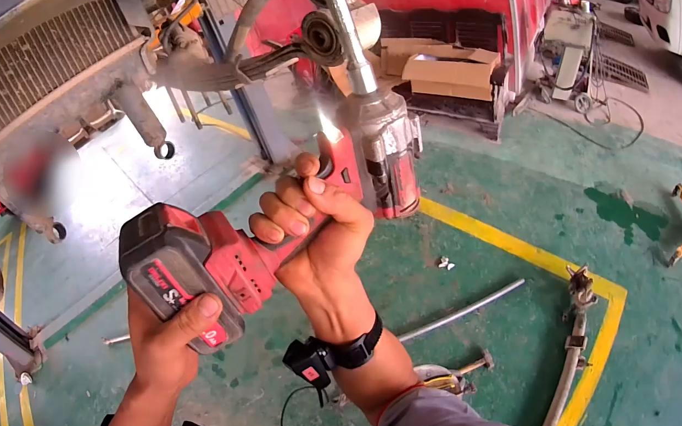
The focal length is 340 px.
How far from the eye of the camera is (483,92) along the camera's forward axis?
2.199 meters

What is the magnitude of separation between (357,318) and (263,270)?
12.0 centimetres

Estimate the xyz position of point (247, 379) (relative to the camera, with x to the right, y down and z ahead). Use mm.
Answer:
(-420, 861, 1522)

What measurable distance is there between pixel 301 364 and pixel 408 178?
0.207 m

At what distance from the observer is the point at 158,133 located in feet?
1.686

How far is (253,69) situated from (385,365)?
0.409 meters

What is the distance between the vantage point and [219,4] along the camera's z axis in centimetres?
96.1

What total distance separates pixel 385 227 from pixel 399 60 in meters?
1.576

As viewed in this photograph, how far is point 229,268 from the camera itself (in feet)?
0.780

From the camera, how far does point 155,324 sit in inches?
8.69

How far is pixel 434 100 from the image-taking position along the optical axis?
2.509 metres

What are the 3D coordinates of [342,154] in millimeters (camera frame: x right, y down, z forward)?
(2, -47, 274)

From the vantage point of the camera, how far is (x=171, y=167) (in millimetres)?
3258

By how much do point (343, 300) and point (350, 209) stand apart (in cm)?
9.4

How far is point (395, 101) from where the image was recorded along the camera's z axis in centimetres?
27.2

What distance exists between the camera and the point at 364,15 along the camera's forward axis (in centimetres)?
29.3

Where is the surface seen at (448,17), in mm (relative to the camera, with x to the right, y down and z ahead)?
(1005, -1574, 2421)

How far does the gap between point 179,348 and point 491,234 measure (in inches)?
77.88
